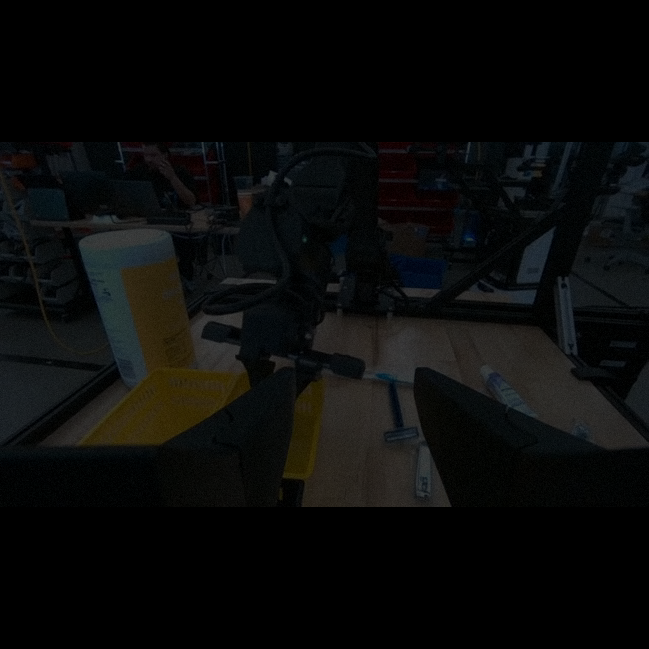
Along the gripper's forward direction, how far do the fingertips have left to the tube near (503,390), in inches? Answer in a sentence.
The tube near (503,390) is 11.7 inches ahead.
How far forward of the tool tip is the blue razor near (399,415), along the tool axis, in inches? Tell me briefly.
Approximately 10.3 inches.
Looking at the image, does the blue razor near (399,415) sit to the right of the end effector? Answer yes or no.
Yes
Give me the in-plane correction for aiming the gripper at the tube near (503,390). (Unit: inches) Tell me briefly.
Just 9.1 inches to the right and 7.1 inches down.
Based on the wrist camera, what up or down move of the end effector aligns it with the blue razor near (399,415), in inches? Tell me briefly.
Roughly 7.7 inches down.
